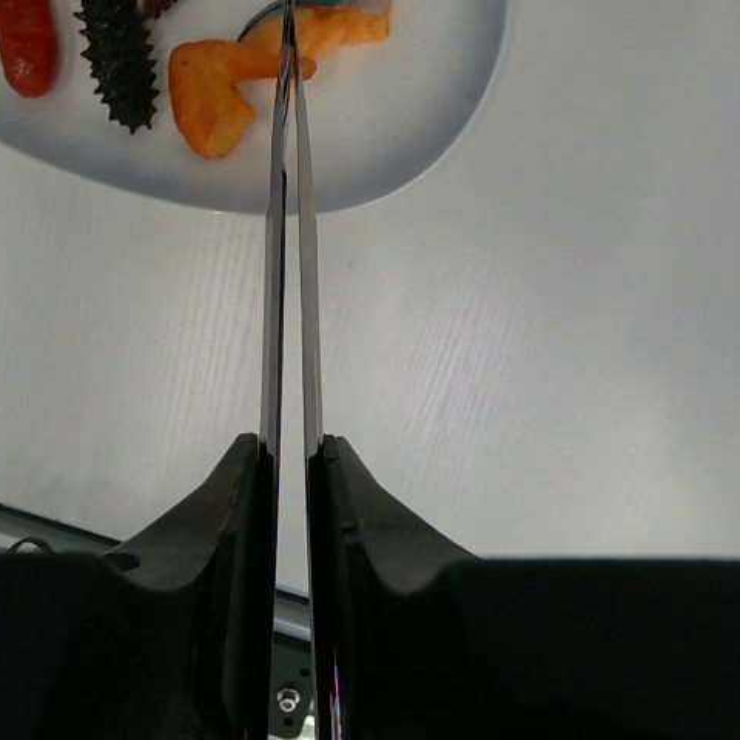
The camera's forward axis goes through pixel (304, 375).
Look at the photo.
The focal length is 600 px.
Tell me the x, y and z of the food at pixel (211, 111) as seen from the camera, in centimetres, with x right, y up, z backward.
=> (-4.3, 12.2, -27.8)
